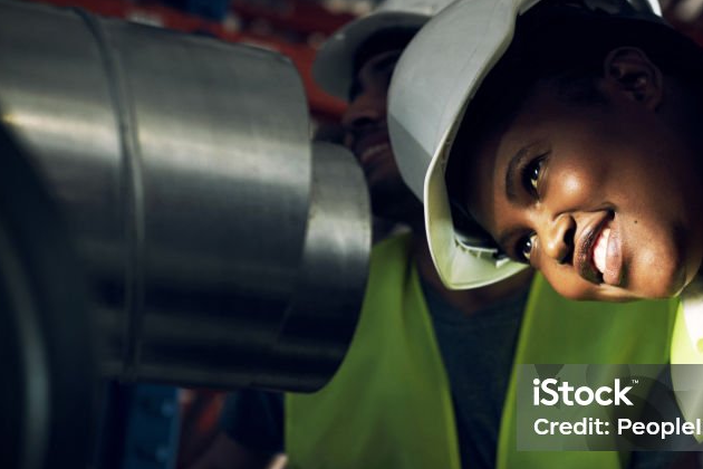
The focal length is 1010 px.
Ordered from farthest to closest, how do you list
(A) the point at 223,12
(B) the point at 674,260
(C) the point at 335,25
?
1. (C) the point at 335,25
2. (A) the point at 223,12
3. (B) the point at 674,260

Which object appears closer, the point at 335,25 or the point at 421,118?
the point at 421,118

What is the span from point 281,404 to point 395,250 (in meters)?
0.24

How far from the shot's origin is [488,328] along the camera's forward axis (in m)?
1.08

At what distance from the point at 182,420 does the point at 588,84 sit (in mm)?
1601

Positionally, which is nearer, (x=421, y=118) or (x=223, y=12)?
(x=421, y=118)

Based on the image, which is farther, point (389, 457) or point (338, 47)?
point (338, 47)

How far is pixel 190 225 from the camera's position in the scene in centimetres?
50

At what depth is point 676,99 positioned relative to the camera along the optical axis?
0.83 meters

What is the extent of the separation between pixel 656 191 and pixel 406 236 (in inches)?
19.5

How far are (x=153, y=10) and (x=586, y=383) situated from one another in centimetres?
93

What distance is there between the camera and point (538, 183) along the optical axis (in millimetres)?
796

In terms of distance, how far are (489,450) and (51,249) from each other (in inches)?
30.2

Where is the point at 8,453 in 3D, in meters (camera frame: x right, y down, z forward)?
(-0.11, 0.07, 0.32)

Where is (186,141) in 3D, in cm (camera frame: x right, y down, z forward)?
(-8, -5, 50)

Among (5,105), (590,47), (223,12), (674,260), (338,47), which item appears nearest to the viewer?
(5,105)

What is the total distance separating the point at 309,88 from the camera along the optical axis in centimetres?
176

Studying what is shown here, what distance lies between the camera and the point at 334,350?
1.97 feet

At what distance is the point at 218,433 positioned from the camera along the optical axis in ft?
4.46

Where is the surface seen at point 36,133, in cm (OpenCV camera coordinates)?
(-14, -5, 47)

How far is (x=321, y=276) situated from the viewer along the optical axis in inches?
22.1

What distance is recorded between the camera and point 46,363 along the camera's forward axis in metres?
0.32

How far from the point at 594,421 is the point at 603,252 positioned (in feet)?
0.85
